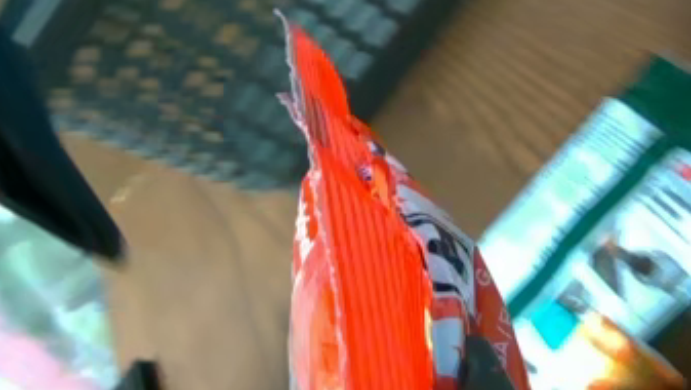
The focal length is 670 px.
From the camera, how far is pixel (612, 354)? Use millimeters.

That's 301 millimeters.

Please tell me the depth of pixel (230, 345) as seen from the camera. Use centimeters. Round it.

It's about 64 centimeters away.

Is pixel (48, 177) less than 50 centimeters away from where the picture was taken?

Yes

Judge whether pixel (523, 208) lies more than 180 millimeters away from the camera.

Yes

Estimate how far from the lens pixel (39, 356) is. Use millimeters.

The camera is 1121 millimeters from pixel (39, 356).

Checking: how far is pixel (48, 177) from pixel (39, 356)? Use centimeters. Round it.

Approximately 103 centimeters.

